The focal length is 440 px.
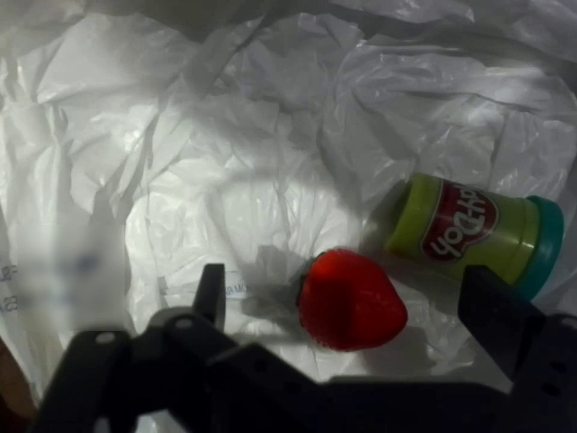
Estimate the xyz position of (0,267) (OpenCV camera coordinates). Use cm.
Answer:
(-11.9, 2.1, 17.5)

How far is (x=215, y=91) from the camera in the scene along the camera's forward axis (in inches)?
7.97

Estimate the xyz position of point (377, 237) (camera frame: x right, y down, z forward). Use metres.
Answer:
(0.042, 0.010, 0.211)

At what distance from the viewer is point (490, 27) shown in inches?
7.25

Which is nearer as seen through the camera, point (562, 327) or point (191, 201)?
point (562, 327)

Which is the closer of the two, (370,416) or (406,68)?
(370,416)

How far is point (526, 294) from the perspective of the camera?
0.568ft

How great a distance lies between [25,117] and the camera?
0.580 ft

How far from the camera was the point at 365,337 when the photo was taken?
0.183 m

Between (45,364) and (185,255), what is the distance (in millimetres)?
77

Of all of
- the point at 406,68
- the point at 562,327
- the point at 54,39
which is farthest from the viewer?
the point at 406,68

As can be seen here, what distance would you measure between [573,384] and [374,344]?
0.100m

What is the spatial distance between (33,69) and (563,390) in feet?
0.661

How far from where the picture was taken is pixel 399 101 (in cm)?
20.3

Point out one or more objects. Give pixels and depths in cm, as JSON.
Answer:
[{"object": "tub", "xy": [476, 225], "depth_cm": 17.5}, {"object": "strawberry", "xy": [350, 300], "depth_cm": 18.4}]

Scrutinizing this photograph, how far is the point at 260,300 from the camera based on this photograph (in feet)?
0.711

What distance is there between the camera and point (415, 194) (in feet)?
0.601

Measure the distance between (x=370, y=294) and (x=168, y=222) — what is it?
104 mm
